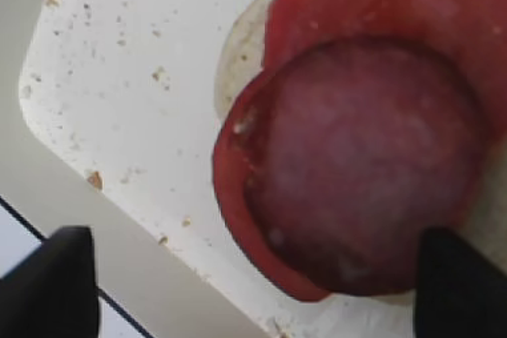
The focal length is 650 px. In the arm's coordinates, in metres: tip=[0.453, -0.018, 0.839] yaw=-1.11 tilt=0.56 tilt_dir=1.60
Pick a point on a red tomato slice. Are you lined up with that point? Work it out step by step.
Red tomato slice: pixel (454, 11)
Where the gripper would land: (322, 229)
Error right in the picture ≈ 0.024 m
Error up in the picture ≈ 0.048 m
Picture right, in the arm's axes = (cos(yaw), sin(yaw)) = (cos(-1.11), sin(-1.11)) = (0.445, -0.896)
Picture up, in the arm's axes = (-sin(yaw), cos(yaw)) = (0.896, 0.445)
Move = error right * picture right + error up * picture up = 0.024 * (0.445, -0.896) + 0.048 * (0.896, 0.445) = (0.054, 0.000) m
Goal = tip + move = (0.453, -0.018) + (0.054, 0.000) = (0.507, -0.018) m
Distance to move = sqrt(0.054^2 + 0.000^2) = 0.054 m
Lined up (within 0.02 m)? 0.054 >= 0.02, so no
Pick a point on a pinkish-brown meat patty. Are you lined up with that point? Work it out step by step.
Pinkish-brown meat patty: pixel (367, 159)
Where the gripper would land: (322, 229)
Error right in the picture ≈ 0.011 m
Error up in the picture ≈ 0.017 m
Picture right, in the arm's axes = (cos(yaw), sin(yaw)) = (cos(-1.11), sin(-1.11)) = (0.445, -0.896)
Picture up, in the arm's axes = (-sin(yaw), cos(yaw)) = (0.896, 0.445)
Move = error right * picture right + error up * picture up = 0.011 * (0.445, -0.896) + 0.017 * (0.896, 0.445) = (0.020, -0.002) m
Goal = tip + move = (0.453, -0.018) + (0.020, -0.002) = (0.473, -0.020) m
Distance to move = sqrt(0.020^2 + (-0.002)^2) = 0.02010 m
Lined up (within 0.02 m)? 0.02010 >= 0.02, so no
